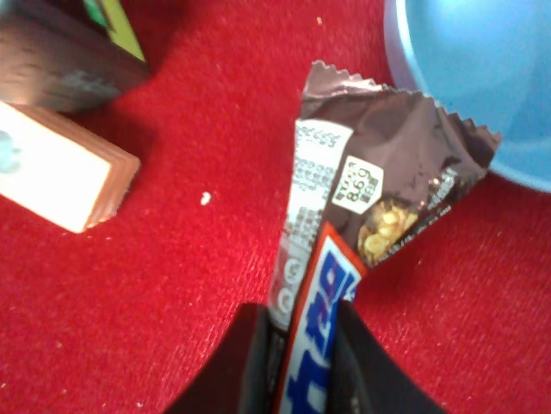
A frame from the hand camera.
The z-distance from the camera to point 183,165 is 208 millimetres.
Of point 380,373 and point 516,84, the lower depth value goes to point 380,373.
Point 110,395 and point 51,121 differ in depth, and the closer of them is point 51,121.
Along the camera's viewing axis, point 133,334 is 226 millimetres out.
